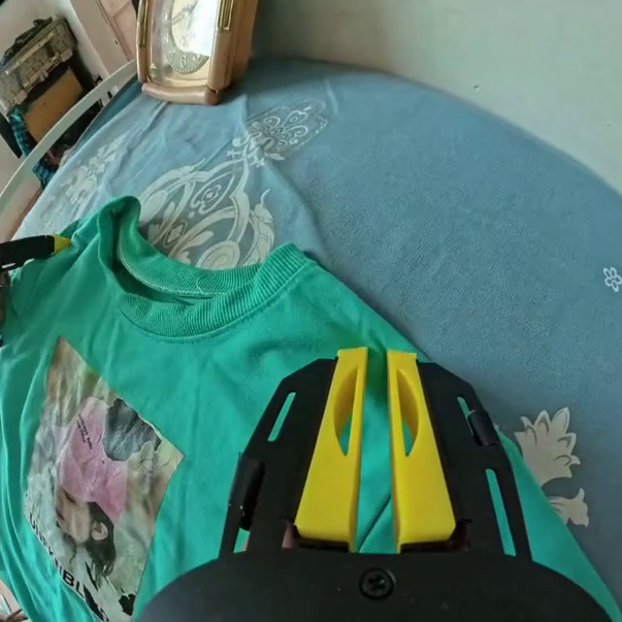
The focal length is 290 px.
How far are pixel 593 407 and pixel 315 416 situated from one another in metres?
0.186

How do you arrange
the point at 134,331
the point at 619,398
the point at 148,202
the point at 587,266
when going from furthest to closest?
the point at 148,202 > the point at 134,331 > the point at 587,266 > the point at 619,398

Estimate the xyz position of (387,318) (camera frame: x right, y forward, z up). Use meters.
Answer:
(0.047, 0.175, -0.004)

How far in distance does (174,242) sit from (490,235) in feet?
0.861

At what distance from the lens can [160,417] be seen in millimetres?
189

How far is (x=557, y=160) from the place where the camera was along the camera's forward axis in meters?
0.202

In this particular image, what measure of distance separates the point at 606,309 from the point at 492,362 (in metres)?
0.112

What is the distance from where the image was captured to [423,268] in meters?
0.183

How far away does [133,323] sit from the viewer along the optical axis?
8.71 inches

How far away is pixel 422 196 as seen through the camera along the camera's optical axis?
0.207 metres

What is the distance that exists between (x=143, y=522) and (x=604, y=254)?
425mm

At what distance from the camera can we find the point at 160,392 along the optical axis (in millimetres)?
195

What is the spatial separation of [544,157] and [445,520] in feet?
1.068

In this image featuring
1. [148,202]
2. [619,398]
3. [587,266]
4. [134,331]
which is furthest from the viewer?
[148,202]

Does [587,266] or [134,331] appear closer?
[587,266]

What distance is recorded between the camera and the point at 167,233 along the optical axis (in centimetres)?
26.1

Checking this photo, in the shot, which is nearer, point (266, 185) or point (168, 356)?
point (168, 356)

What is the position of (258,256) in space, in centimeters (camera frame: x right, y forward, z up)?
(-4.0, 21.9, 4.1)

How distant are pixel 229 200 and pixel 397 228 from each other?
0.497ft

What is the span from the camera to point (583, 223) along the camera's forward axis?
0.169m

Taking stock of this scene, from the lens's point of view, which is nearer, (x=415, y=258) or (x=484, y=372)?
(x=484, y=372)

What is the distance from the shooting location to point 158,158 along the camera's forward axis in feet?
1.077

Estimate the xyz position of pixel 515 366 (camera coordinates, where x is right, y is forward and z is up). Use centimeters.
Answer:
(12.4, 14.4, -3.1)
